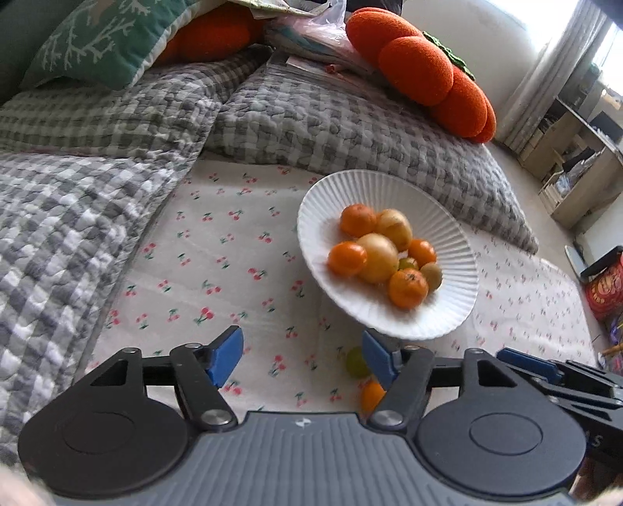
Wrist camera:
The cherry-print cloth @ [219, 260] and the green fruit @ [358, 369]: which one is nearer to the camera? I'd say the green fruit.
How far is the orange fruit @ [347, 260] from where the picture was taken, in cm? Approximately 24.4 centimeters.
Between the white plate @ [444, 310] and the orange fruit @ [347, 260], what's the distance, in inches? Best guess: 4.5 inches.
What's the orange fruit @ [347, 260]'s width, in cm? 3.2 centimeters or so.
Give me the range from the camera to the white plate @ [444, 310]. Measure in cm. Maybe 26.0 centimeters.
